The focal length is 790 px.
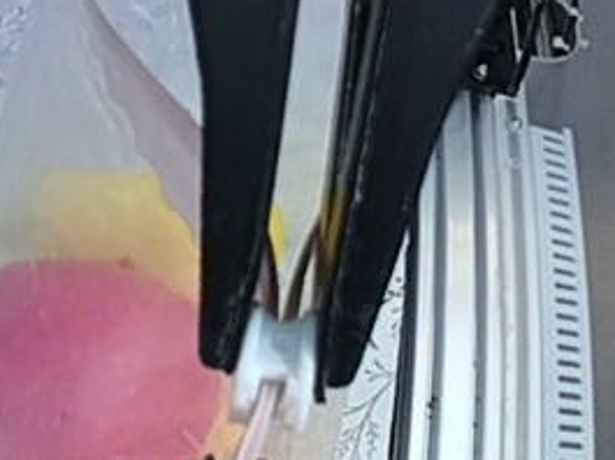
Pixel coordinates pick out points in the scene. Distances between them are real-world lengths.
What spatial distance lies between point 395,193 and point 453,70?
0.015 metres

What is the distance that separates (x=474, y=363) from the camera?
1.571ft

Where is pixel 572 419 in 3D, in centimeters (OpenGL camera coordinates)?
(16.8, -12.3, -48.0)

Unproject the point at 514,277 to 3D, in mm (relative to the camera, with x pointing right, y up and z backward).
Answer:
(136, -34, -515)

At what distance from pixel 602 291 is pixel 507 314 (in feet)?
0.274

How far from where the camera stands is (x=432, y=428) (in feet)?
1.488

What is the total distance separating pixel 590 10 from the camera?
2.203ft

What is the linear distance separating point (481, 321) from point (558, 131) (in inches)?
7.13

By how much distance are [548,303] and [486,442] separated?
109mm

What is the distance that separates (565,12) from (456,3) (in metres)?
0.626

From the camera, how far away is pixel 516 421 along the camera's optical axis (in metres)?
0.469

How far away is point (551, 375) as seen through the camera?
0.489 m

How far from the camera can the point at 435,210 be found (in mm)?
523

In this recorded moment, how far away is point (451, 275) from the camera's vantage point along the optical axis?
503 mm

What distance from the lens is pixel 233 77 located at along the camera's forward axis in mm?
83

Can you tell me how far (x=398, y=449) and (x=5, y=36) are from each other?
36.0 centimetres

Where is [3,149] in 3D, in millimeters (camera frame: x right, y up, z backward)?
(-179, 44, -442)

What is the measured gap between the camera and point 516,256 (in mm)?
524
